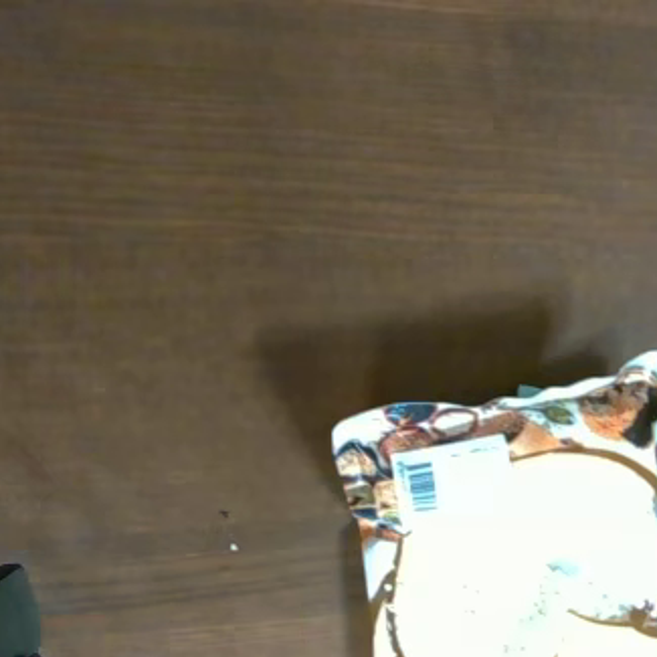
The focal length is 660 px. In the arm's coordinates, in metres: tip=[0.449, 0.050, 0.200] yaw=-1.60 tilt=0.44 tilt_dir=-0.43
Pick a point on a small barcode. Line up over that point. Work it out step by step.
Small barcode: at (419, 474)
Where the gripper would land: (278, 416)
Gap right in the image ~ 0.058 m
Gap up in the image ~ -0.020 m
Image right, in the arm's axes = (cos(yaw), sin(yaw)) = (cos(-1.60), sin(-1.60)) = (-0.029, -1.000)
Image up, in the arm's axes = (-sin(yaw), cos(yaw)) = (1.000, -0.029)
Move = gap right * image right + gap up * image up = 0.058 * (-0.029, -1.000) + (-0.020) * (1.000, -0.029) = (-0.022, -0.057) m
Target = tip + move = (0.449, 0.050) + (-0.022, -0.057) = (0.427, -0.007) m
Distance to move = sqrt((-0.022)**2 + (-0.057)**2) = 0.061 m
Lined up before moving (within 0.02 m)? 0.061 >= 0.02, so no
